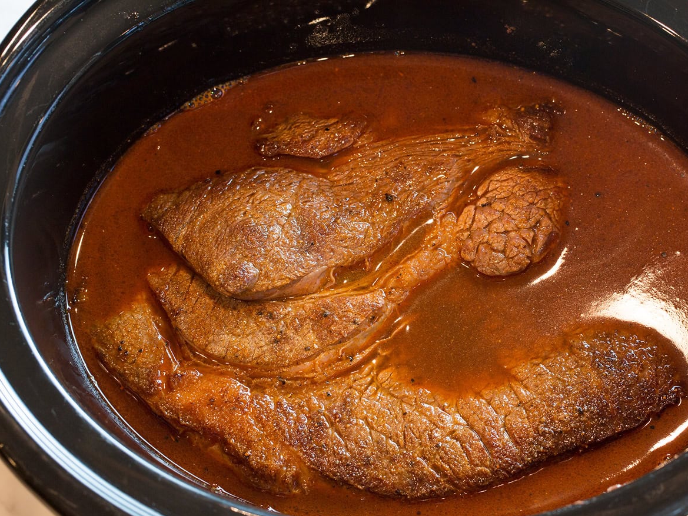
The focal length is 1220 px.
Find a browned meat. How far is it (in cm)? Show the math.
Location: (399, 413)
Opposite edges: (103, 360), (672, 400)
Size in the image = sqrt((672 - 103)^2 + (400 - 360)^2) = 570 px
Actual size ≈ 22.0 cm
Distance from the camera = focal length * actual size / size in the image = 1220 * 22.0 / 570 = 47.1 cm
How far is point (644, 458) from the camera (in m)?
0.47
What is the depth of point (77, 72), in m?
0.46
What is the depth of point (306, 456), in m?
0.46
